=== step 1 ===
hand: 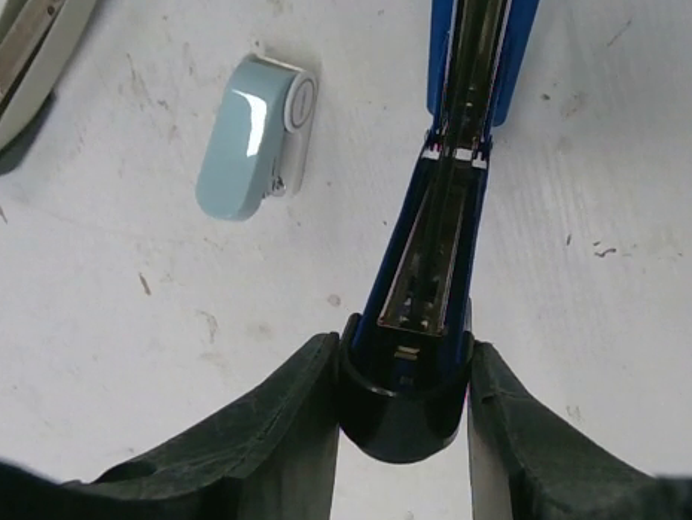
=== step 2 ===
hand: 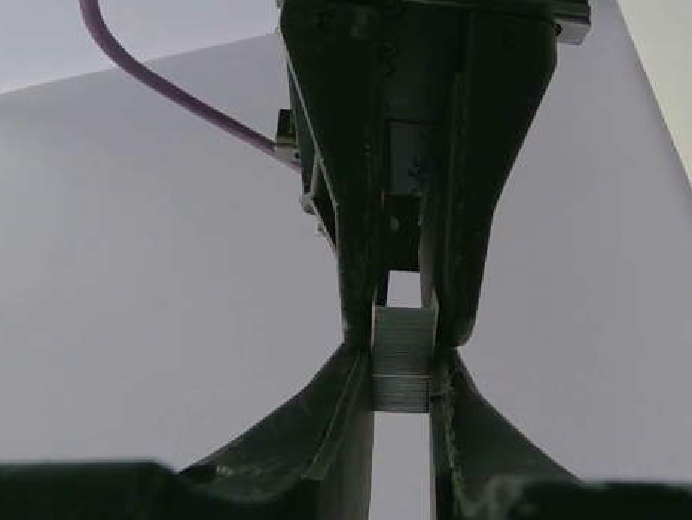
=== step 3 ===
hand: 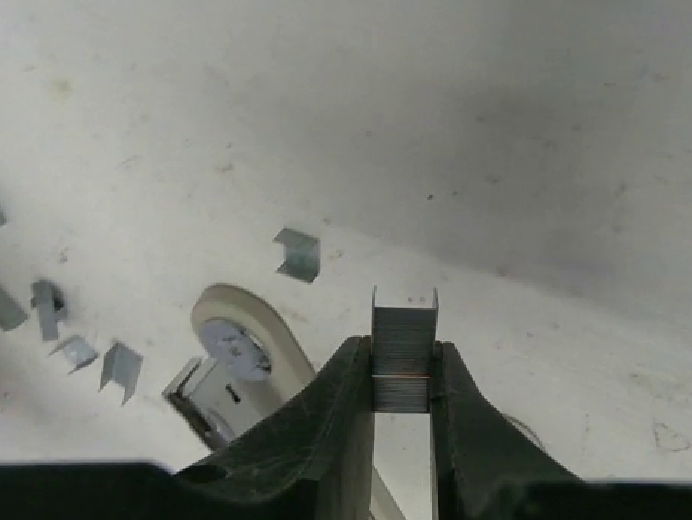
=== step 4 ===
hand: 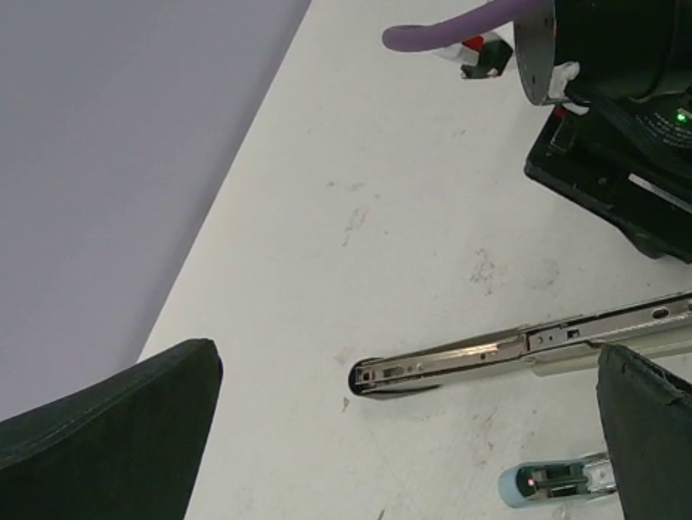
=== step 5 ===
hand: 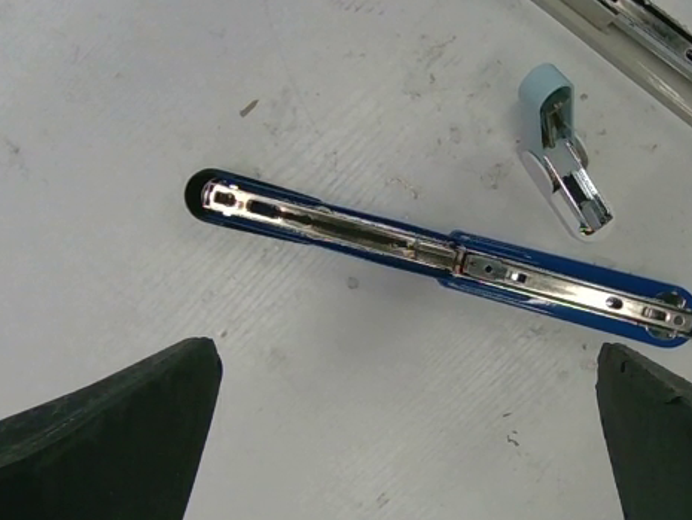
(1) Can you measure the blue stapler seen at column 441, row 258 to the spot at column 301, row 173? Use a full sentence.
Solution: The direct distance between the blue stapler seen at column 441, row 258 and the spot at column 301, row 173 works out to 9.1 cm.
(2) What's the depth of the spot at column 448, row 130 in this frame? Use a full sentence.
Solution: The z-distance from the camera to the spot at column 448, row 130 is 35.7 cm.
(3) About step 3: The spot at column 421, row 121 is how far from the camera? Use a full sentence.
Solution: The camera sees the spot at column 421, row 121 at a depth of 15.1 cm.
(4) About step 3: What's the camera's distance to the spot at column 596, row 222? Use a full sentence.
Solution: The image puts the spot at column 596, row 222 at a depth of 14.5 cm.
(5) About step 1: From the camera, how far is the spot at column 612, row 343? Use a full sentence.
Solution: Along the camera's viewing axis, the spot at column 612, row 343 is 27.4 cm out.
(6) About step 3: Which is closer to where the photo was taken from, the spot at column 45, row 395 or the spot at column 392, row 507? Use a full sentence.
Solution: Out of the spot at column 45, row 395 and the spot at column 392, row 507, closest to the camera is the spot at column 392, row 507.
